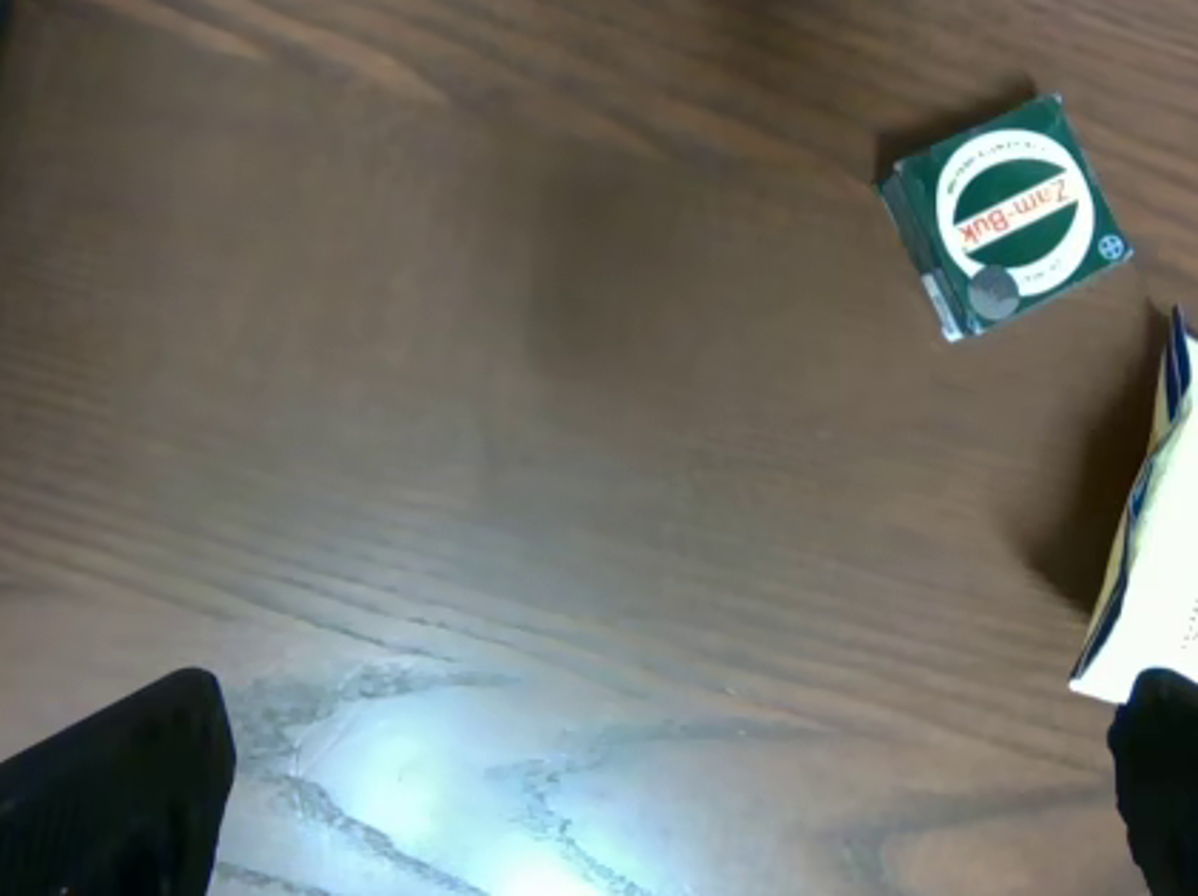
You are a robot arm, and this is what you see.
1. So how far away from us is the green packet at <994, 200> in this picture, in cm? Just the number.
30.6
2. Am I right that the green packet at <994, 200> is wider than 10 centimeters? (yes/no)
No
